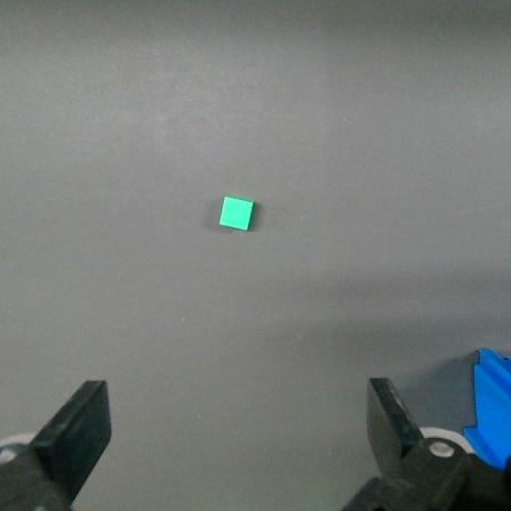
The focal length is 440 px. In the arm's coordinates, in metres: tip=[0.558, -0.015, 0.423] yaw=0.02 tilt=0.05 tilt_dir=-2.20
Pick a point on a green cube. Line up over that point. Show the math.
Green cube: pixel (236, 213)
Going straight down, the gripper lands at: (269, 247)
Offset right in the image ≈ -0.040 m
Offset up in the image ≈ 0.048 m
Image right, in the arm's axes = (cos(yaw), sin(yaw)) = (cos(0.02), sin(0.02)) = (1.000, 0.020)
Image up, in the arm's axes = (-sin(yaw), cos(yaw)) = (-0.020, 1.000)
Move = offset right * image right + offset up * image up = -0.040 * (1.000, 0.020) + 0.048 * (-0.020, 1.000) = (-0.041, 0.047) m
Target = tip + move = (0.558, -0.015) + (-0.041, 0.047) = (0.517, 0.032) m
Length of the move = sqrt((-0.041)^2 + 0.047^2) = 0.062 m
Lined up already (within 0.02 m)? 0.062 >= 0.02, so no
